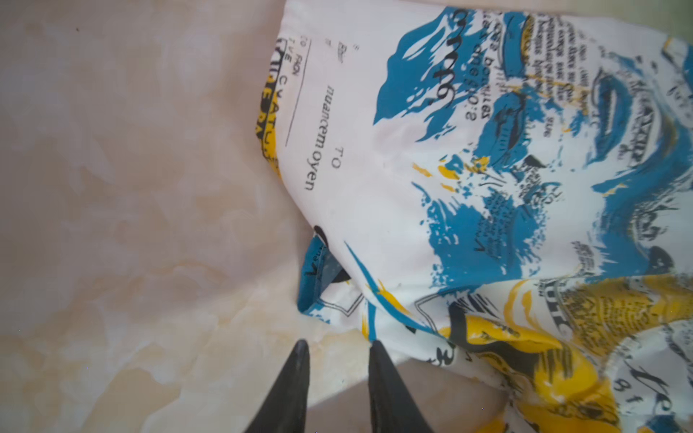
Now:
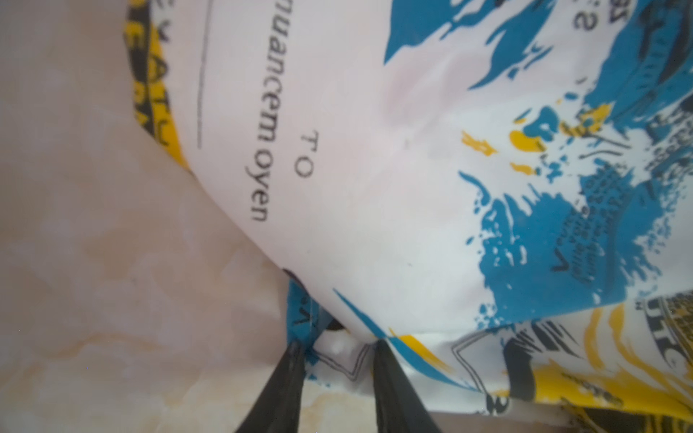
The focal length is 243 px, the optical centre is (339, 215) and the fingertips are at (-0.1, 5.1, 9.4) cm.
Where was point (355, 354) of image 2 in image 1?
[353, 298]
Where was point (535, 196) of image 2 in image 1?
[457, 204]
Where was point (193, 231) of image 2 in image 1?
[261, 201]
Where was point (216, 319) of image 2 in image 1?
[264, 263]
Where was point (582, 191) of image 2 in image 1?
[485, 206]
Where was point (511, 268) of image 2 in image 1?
[449, 245]
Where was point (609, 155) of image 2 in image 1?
[495, 185]
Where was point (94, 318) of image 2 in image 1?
[188, 248]
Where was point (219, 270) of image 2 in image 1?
[272, 228]
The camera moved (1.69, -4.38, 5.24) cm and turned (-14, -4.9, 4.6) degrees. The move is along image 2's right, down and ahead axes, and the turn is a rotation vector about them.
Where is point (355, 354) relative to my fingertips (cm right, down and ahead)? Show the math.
Match in image 1: (353, 298)
Lens distortion: small
Corrected for the turn = (353, 298) rotated by (14, 4.9, -4.6) degrees = (377, 234)
Disparity in y = 234 - 354 = -120 px
Pixels from centre = 234 - 215 = 19 px
Depth = (focal length · move down - pixels from centre · move ahead) / disparity = (243 · (-4.38) - 19 · 5.24) / (-120) = (-1064.34 - 99.56) / (-120) = -1163.9 / (-120) = 9.7 cm
Right of the camera ≈ 0.7 cm
Down from the camera ≈ 5.2 cm
Offset = (right, down, depth) - fingertips = (0.7, 5.2, 9.7) - (-0.1, 5.1, 9.4) = (0.8, 0.1, 0.3) cm
Between the fingers? yes
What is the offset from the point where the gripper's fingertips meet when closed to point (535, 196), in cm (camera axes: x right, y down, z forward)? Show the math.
Match in image 1: (457, 204)
Lens distortion: small
Corrected for the turn = (457, 204) rotated by (14, 4.9, -4.6) degrees = (487, 129)
Disparity in y = 129 - 196 = -67 px
Pixels from centre = 129 - 215 = -86 px
Depth = (focal length · move down - pixels from centre · move ahead) / disparity = (243 · (-4.38) - (-86) · 5.24) / (-67) = (-1064.34 - (-450.64)) / (-67) = -613.7 / (-67) = 9.2 cm
Right of the camera = (x - centre x) · depth / focal length = (535 - 339) · 9.2 / 243 = 7.4 cm
Down from the camera = (y - centre y) · depth / focal length = (196 - 215) · 9.2 / 243 = -0.7 cm
Offset = (right, down, depth) - fingertips = (7.4, -0.7, 9.2) - (-0.1, 5.1, 9.4) = (7.5, -5.8, -0.2) cm
Between the fingers? no
